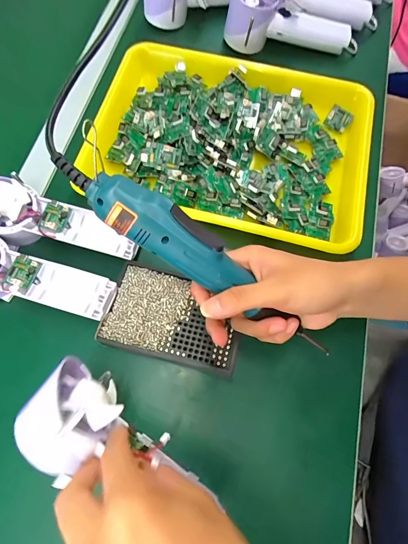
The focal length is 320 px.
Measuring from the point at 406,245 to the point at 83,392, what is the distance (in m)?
0.973

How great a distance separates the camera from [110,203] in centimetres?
22.8

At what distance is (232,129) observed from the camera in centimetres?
38.7

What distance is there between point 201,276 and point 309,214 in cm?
19.0

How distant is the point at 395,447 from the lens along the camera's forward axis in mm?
349

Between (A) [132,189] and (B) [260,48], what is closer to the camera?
(A) [132,189]

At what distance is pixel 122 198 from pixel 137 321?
138 mm

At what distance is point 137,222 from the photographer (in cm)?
23.2

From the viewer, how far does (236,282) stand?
256mm

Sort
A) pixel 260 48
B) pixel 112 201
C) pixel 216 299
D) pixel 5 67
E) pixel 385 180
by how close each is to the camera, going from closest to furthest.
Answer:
pixel 112 201, pixel 216 299, pixel 260 48, pixel 385 180, pixel 5 67

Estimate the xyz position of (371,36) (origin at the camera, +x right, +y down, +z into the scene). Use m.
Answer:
(0.259, -0.363, 0.508)

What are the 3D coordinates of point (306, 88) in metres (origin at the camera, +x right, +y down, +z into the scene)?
(0.139, -0.248, 0.443)

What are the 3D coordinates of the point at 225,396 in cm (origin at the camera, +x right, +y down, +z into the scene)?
(2.5, 14.1, 35.6)

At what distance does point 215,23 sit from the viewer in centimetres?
48.4

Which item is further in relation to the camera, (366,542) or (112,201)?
(366,542)

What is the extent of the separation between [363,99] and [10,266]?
18.56 inches

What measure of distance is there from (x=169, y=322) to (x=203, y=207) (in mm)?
143

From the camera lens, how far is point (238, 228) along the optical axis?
35.3 centimetres

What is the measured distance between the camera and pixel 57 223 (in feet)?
1.138

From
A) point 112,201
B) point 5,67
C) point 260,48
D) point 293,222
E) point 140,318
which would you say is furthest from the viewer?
point 5,67

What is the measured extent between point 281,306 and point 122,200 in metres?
0.142

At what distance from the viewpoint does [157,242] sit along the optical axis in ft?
0.788

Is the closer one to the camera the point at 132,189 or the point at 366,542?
the point at 132,189
